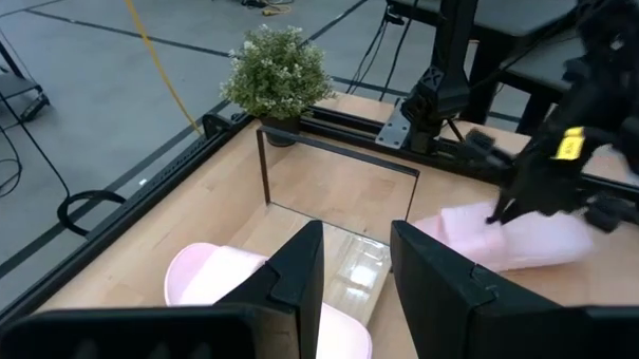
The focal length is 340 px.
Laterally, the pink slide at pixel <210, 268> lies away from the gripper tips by 14 centimetres to the left.
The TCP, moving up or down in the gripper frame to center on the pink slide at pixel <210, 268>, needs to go 17 centimetres down.
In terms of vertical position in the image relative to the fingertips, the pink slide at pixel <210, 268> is further down.
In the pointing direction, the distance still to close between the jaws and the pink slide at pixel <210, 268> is 22 centimetres.
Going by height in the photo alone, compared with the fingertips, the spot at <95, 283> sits lower.
